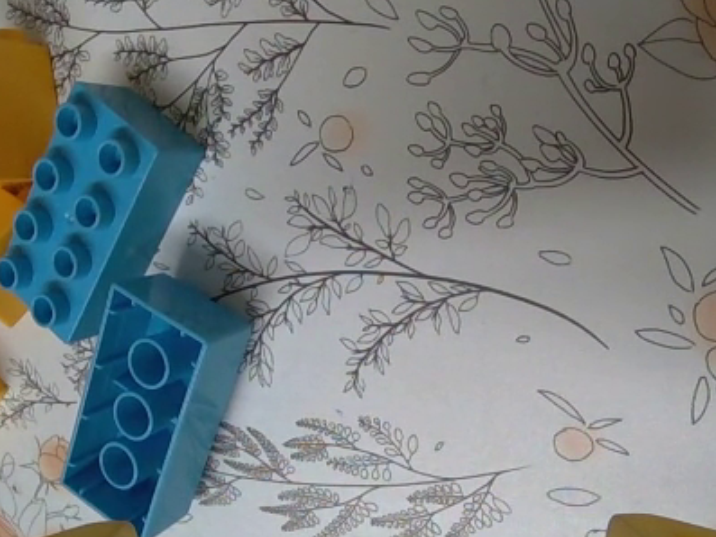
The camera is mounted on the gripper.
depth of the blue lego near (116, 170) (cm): 17.2
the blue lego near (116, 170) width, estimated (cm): 3.5
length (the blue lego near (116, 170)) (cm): 6.6
